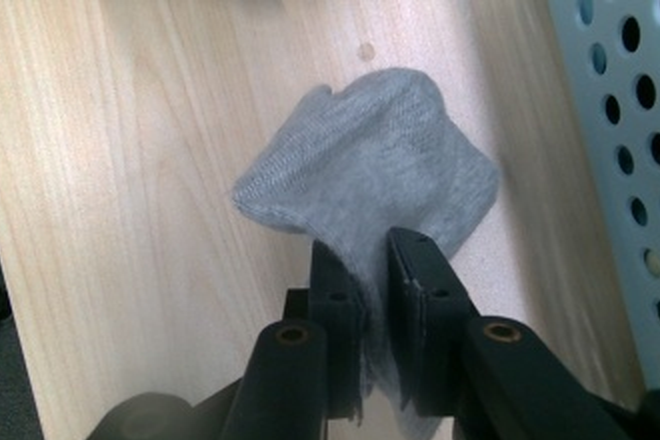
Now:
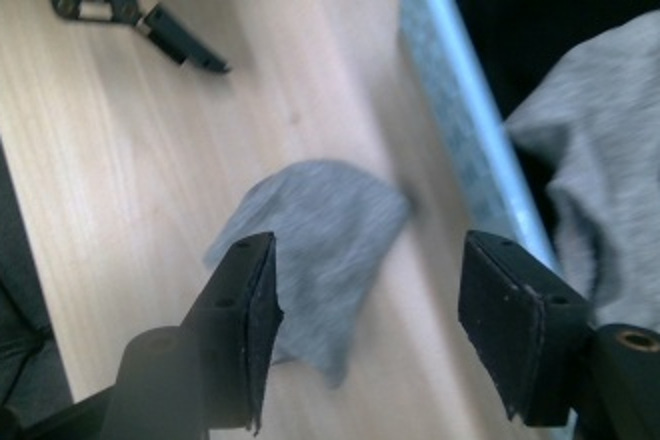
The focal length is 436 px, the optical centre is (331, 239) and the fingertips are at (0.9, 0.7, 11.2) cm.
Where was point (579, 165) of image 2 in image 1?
out of view
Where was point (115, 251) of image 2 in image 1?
[101, 214]
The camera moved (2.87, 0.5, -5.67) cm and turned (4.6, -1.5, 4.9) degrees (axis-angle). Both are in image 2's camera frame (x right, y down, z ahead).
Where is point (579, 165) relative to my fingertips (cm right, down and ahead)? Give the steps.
Same point in image 1: out of view, so can't triangulate
Estimated depth ~ 14.4 cm
Right of the camera = (x - centre x) * depth / focal length = (579 - 331) * 14.4 / 436 = 8.2 cm
Down from the camera = (y - centre y) * depth / focal length = (165 - 239) * 14.4 / 436 = -2.4 cm
Offset = (right, down, depth) - fingertips = (8.2, -2.4, 14.4) - (0.9, 0.7, 11.2) = (7.3, -3.1, 3.2) cm
Would closing now pinch that exact spot? no
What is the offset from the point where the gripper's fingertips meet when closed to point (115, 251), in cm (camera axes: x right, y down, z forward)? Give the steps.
Same point in image 1: (101, 214)
Lens distortion: small
With the camera's turn undone = (101, 214) rotated by (-4.6, 1.5, -4.9) degrees = (116, 268)
Shift in y = 268 - 251 = 17 px
Pixels from centre = 268 - 239 = 29 px
Depth = (focal length * move down - pixels from centre * move ahead) / shift = (436 * 0.5 - 29 * (-5.67)) / 17 = (218 - (-164.43)) / 17 = 382.43 / 17 = 22.5 cm
Right of the camera = (x - centre x) * depth / focal length = (115 - 331) * 22.5 / 436 = -11.1 cm
Down from the camera = (y - centre y) * depth / focal length = (251 - 239) * 22.5 / 436 = 0.6 cm
Offset = (right, down, depth) - fingertips = (-11.1, 0.6, 22.5) - (0.9, 0.7, 11.2) = (-12.0, -0.1, 11.3) cm
Would closing now pinch that exact spot? no
